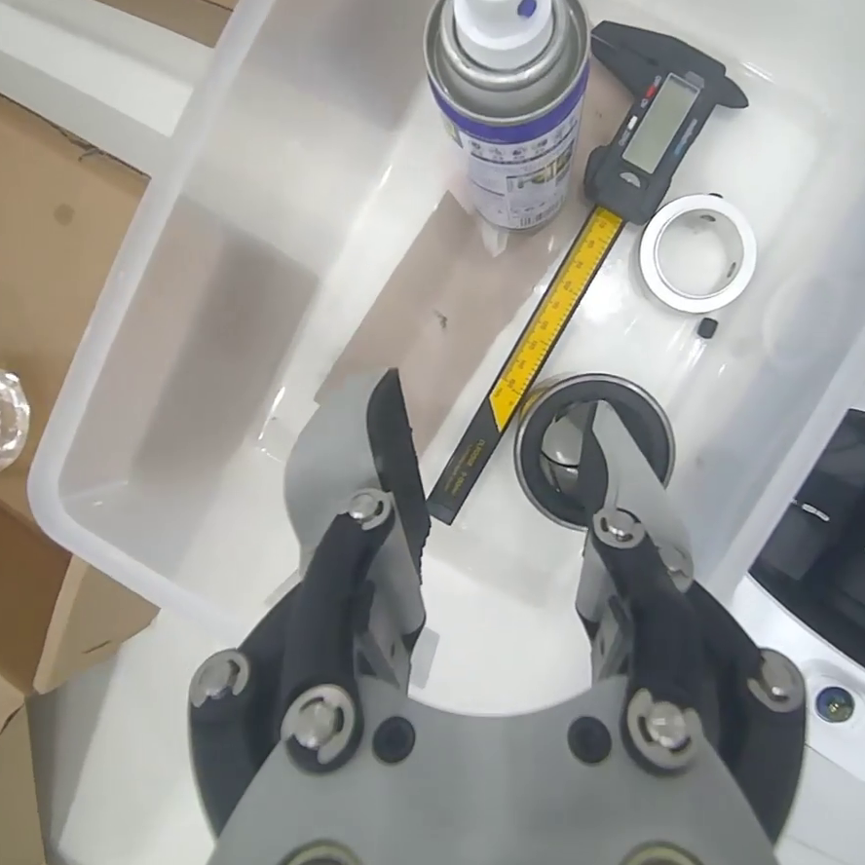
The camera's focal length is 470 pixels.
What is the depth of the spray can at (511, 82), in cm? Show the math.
Actual size: about 4.2 cm
Edges: (429, 82), (587, 82)
Size in the image = 587 - 429 = 158 px
Distance from the camera = focal length * actual size / size in the image = 470 * 4.2 / 158 = 12.5 cm
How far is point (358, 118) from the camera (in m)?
0.183
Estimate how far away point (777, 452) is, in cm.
12.9
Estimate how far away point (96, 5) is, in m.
0.222
